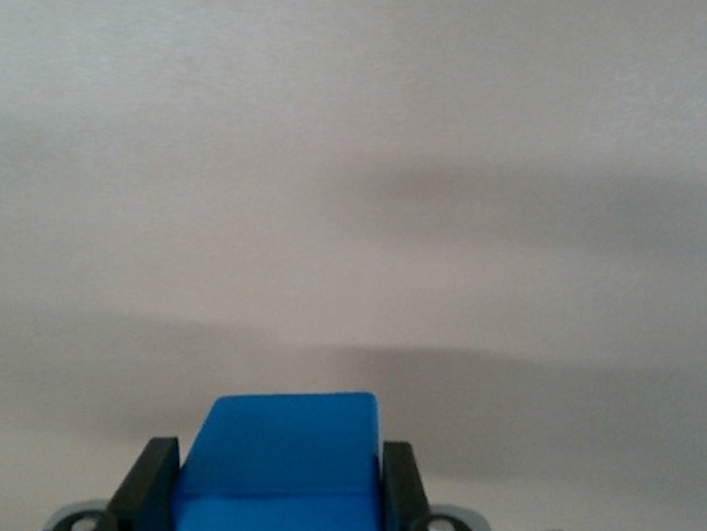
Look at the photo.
**In three-dimensional space, how far apart are pixel 145,501 and the bare table near 321,105? Round it. Write numbers in words.**
sixteen centimetres

**In three-dimensional space, how far apart are pixel 132,437 and pixel 180,99? Round it. Write numbers in words.**
sixteen centimetres

**In three-dimensional space, how far apart are pixel 42,285 and pixel 668,512? Round it. Write numbers in words.**
thirty centimetres

**In three-dimensional space, how far apart are pixel 545,377 and pixel 607,501? Round it. Write numbers in words.**
seven centimetres

